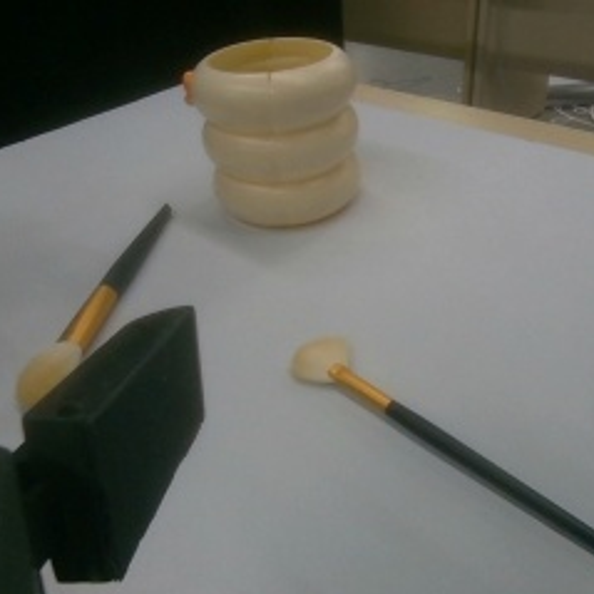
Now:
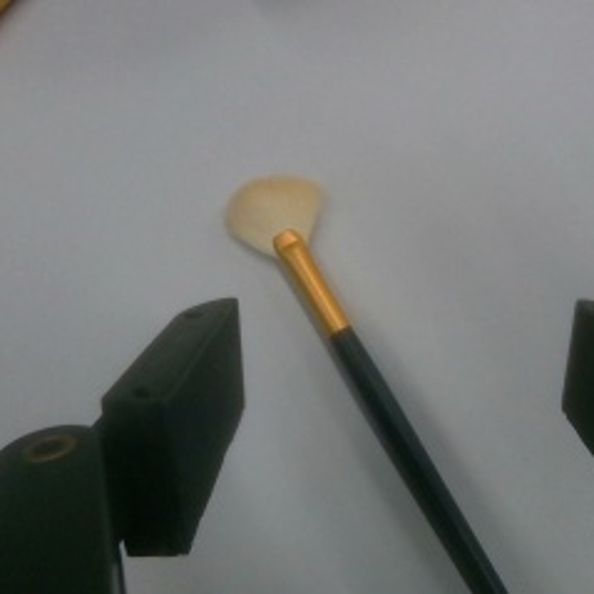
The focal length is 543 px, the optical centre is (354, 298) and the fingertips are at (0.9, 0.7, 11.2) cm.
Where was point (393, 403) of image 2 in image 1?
[447, 436]
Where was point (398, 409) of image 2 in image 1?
[453, 438]
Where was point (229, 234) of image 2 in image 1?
[296, 379]
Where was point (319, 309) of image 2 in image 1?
[370, 398]
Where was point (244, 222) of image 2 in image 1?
[305, 368]
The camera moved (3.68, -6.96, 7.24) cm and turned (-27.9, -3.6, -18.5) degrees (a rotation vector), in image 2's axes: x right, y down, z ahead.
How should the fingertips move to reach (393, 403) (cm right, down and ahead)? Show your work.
In image 1: (447, 436)
Lens distortion: small
Corrected for the turn = (447, 436) rotated by (27.9, 3.6, 18.5) degrees = (475, 199)
Shift in y = 199 - 403 = -204 px
Pixels from centre = 199 - 298 = -99 px
Depth = (focal length · move down - pixels from centre · move ahead) / shift = (543 · (-6.96) - (-99) · 7.24) / (-204) = (-3779.28 - (-716.76)) / (-204) = -3062.52 / (-204) = 15.0 cm
Right of the camera = (x - centre x) · depth / focal length = (393 - 354) · 15.0 / 543 = 1.1 cm
Down from the camera = (y - centre y) · depth / focal length = (403 - 298) · 15.0 / 543 = 2.9 cm
Offset = (right, down, depth) - fingertips = (1.1, 2.9, 15.0) - (0.9, 0.7, 11.2) = (0.2, 2.2, 3.8) cm
Would the fingertips close on that exact spot? no
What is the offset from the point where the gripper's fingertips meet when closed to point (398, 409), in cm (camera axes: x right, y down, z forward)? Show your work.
In image 1: (453, 438)
Lens distortion: small
Corrected for the turn = (453, 438) rotated by (27.9, 3.6, 18.5) degrees = (480, 203)
Shift in y = 203 - 409 = -206 px
Pixels from centre = 203 - 298 = -95 px
Depth = (focal length · move down - pixels from centre · move ahead) / shift = (543 · (-6.96) - (-95) · 7.24) / (-206) = (-3779.28 - (-687.8)) / (-206) = -3091.48 / (-206) = 15.0 cm
Right of the camera = (x - centre x) · depth / focal length = (398 - 354) · 15.0 / 543 = 1.2 cm
Down from the camera = (y - centre y) · depth / focal length = (409 - 298) · 15.0 / 543 = 3.1 cm
Offset = (right, down, depth) - fingertips = (1.2, 3.1, 15.0) - (0.9, 0.7, 11.2) = (0.3, 2.4, 3.8) cm
Would the fingertips close on that exact spot? no
